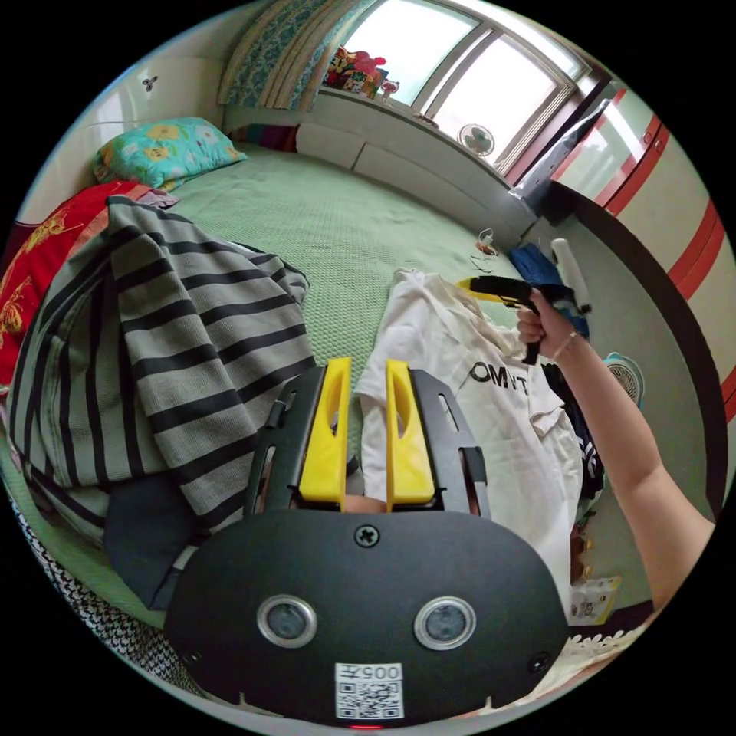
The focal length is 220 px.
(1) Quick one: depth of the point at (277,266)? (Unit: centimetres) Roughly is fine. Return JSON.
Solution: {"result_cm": 23}
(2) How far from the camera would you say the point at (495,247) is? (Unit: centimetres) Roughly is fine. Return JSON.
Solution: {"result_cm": 127}
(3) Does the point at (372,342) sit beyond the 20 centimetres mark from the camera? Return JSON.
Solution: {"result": true}
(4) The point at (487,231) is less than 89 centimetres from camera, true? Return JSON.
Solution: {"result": false}
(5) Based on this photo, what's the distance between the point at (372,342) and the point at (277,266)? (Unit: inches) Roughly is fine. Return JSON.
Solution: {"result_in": 7}
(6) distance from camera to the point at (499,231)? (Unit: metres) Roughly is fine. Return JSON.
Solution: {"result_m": 1.29}
